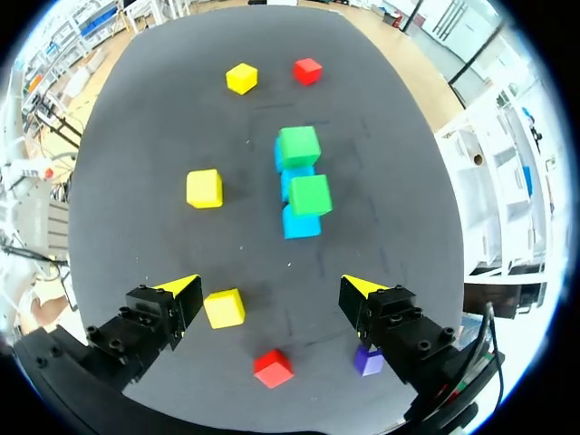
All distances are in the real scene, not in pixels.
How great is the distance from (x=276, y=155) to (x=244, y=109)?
90 millimetres

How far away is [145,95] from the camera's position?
0.222 meters

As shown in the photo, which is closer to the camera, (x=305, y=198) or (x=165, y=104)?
(x=305, y=198)

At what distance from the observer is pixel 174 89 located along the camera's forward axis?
0.744 feet

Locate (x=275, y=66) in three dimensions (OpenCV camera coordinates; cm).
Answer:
(-0.5, -23.8, 24.9)

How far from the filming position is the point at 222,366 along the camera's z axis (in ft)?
0.540

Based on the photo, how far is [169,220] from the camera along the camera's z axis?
19.2cm

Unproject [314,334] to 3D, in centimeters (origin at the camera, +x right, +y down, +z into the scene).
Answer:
(4.1, 14.0, 18.1)

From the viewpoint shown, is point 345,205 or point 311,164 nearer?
point 311,164

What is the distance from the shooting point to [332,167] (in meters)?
0.219

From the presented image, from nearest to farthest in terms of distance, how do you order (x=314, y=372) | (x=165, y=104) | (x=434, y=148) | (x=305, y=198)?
(x=305, y=198) < (x=314, y=372) < (x=165, y=104) < (x=434, y=148)

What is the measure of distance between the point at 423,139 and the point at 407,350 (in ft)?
1.136

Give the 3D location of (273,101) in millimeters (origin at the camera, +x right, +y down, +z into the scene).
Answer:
(-6, -150, 232)

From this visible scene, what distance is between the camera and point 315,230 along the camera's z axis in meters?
0.173

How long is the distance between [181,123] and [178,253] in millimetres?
168

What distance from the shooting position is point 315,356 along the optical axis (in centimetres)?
17.6

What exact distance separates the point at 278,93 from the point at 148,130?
0.195 metres

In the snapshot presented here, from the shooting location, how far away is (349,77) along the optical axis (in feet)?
0.849

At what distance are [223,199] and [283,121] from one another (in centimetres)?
12.4

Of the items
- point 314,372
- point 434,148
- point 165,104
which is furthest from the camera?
point 434,148

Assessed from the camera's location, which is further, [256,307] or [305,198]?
[256,307]

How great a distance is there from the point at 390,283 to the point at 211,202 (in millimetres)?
228

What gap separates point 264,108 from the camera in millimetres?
229
